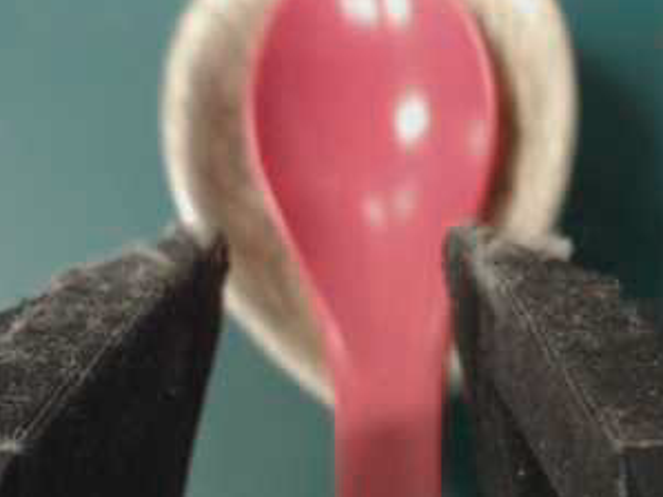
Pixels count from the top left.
Operator: Depth reading at point (641, 163) in m? Just the number.
Robot: 0.231
Operator: Find the depth of the spoon at (371, 169). Report lengths in m. Just the number.
Robot: 0.213
Operator: For this image, determine the depth of point (273, 391). Report lengths in m. Just the number.
Robot: 0.221
Operator: Point (420, 183) — depth in m? Just the number.
Robot: 0.209
Operator: What is the direct line distance between the spoon at (371, 169) and point (315, 362) in m? Just the number.
Robot: 0.034
